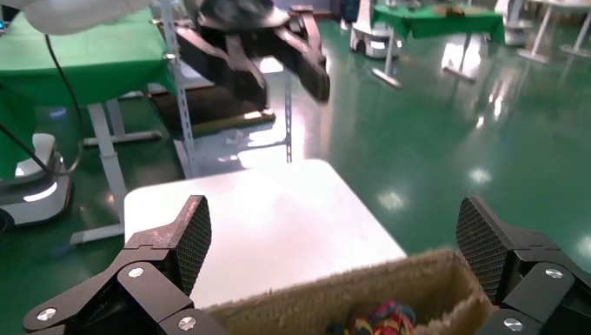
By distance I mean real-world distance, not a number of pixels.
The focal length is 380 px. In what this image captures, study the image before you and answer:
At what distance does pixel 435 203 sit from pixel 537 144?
53.42 inches

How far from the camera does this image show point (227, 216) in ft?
3.15

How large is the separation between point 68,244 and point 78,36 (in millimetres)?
918

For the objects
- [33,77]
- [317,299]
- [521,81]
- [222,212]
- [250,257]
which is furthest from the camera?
[521,81]

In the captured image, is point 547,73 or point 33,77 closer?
point 33,77

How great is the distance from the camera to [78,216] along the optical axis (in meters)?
1.93

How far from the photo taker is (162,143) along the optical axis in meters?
2.59

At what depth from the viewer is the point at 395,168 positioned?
8.514 feet

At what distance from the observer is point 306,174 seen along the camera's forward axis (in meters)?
1.13

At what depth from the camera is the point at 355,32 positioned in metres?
4.71

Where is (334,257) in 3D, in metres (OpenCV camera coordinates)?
(0.087, 0.202, 0.834)

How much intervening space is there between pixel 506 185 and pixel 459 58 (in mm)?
2941

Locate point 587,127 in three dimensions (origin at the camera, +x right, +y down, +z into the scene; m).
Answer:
(2.604, -0.358, 3.277)

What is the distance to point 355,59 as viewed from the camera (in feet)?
15.38

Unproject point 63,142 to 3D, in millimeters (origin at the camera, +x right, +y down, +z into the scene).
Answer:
(-1541, -166, 2575)

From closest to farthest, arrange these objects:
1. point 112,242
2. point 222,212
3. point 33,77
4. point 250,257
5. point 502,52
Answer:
point 250,257 → point 222,212 → point 33,77 → point 112,242 → point 502,52

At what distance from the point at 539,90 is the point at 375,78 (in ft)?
5.82

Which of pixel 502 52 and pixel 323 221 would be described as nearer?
pixel 323 221

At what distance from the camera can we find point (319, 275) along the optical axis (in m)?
0.79

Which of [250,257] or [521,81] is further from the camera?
[521,81]

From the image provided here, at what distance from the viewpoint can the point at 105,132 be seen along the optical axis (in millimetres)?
1507

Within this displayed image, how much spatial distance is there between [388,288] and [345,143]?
8.028ft

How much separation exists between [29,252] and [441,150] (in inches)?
102.19
